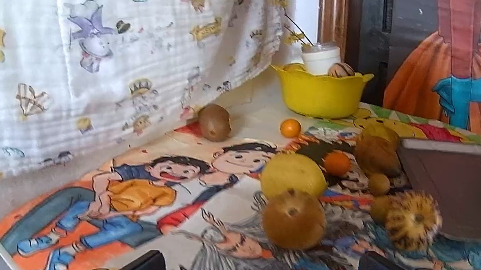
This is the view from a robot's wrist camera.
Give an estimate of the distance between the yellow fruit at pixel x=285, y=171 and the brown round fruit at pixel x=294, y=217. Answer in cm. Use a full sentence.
The vector from the yellow fruit at pixel x=285, y=171 to the brown round fruit at pixel x=294, y=217 has a length of 6.2 cm.

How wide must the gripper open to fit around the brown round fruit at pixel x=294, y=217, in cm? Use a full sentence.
From the image, the width of the brown round fruit at pixel x=294, y=217 is estimated at 4.9 cm.

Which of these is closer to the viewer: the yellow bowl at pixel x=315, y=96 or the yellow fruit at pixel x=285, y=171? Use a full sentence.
From the camera's viewpoint, the closer of the yellow bowl at pixel x=315, y=96 and the yellow fruit at pixel x=285, y=171 is the yellow fruit.

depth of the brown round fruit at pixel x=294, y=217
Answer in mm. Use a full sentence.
In this image, the depth of the brown round fruit at pixel x=294, y=217 is roughly 224 mm.

